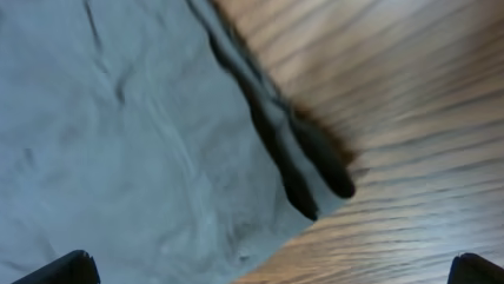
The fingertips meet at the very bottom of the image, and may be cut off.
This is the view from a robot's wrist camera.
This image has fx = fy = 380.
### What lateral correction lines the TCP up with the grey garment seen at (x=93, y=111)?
Left by 11.2 cm

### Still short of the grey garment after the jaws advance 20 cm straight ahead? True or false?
False

